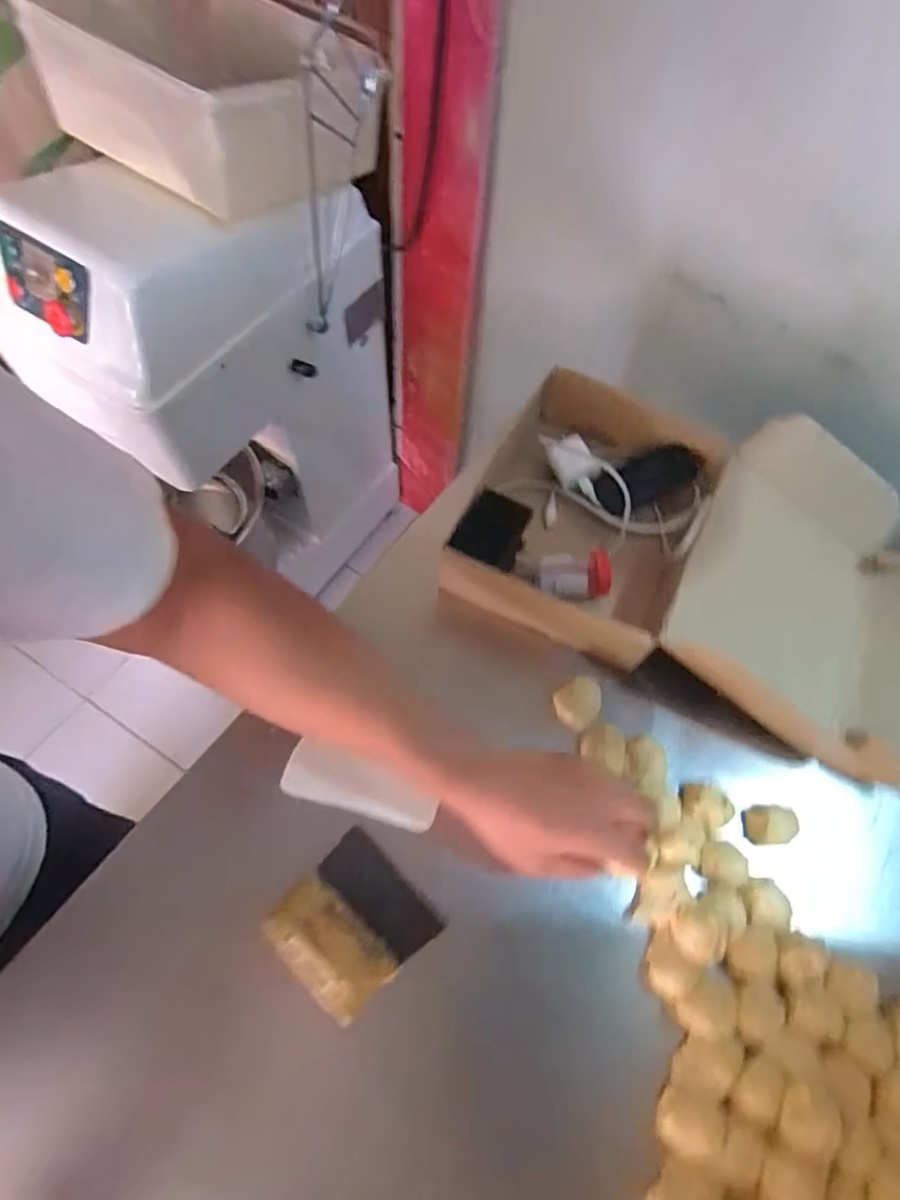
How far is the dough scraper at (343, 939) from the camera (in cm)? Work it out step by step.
Opposite edges: (294, 979), (402, 873)
Actual size ≈ 11.4 cm
Size in the image = √((402 − 294)² + (979 − 873)²) = 151 px
Focal length ≈ 600 px
Distance from the camera = focal length × actual size / size in the image = 600 × 11.4 / 151 = 45.3 cm
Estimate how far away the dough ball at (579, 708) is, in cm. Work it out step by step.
Opposite edges: (579, 676), (578, 733)
Actual size ≈ 5.2 cm
Size in the image = √((579 − 578)² + (733 − 676)²) = 57 px
Distance from the camera = focal length × actual size / size in the image = 600 × 5.2 / 57 = 54.7 cm
